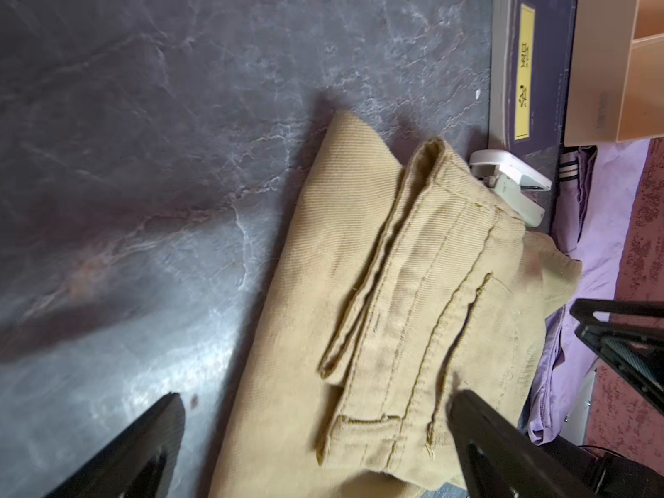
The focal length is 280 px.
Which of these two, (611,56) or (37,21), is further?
(611,56)

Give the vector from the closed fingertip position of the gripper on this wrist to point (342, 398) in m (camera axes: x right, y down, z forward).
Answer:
(0.011, 0.032, 0.069)

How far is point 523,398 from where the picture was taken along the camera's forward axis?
33.7 cm

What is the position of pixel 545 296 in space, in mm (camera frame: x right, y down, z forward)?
(236, 49, 323)

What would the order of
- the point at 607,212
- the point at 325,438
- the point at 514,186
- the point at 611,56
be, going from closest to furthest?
the point at 325,438 → the point at 514,186 → the point at 611,56 → the point at 607,212

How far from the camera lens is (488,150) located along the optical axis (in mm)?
221

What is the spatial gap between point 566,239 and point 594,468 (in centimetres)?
29.0

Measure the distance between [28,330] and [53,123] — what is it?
69 millimetres

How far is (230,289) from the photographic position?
0.136m

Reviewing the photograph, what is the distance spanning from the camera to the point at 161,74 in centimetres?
10.4

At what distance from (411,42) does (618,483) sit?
1.727ft

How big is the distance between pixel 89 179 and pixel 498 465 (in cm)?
15.4

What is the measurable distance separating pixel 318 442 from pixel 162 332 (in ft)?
0.354

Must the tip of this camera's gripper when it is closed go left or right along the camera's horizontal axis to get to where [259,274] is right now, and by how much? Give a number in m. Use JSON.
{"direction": "left", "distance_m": 0.034}

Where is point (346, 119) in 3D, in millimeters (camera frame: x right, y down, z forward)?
(7, -62, 142)

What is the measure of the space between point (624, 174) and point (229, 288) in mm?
530

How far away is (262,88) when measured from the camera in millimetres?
127

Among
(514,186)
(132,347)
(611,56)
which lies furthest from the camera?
(611,56)

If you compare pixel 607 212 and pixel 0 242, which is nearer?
pixel 0 242

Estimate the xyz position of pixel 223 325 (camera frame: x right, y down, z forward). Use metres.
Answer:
(-0.054, 0.036, 0.137)

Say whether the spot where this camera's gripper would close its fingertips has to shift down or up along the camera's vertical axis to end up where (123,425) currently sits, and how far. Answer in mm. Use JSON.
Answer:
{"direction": "down", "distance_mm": 23}

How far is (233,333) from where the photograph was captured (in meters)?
0.142

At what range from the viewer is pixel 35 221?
0.090 metres

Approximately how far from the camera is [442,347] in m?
0.208

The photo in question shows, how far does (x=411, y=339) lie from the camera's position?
0.606ft

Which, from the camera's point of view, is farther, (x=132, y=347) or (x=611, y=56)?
(x=611, y=56)

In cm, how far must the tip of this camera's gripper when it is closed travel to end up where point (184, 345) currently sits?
7.2
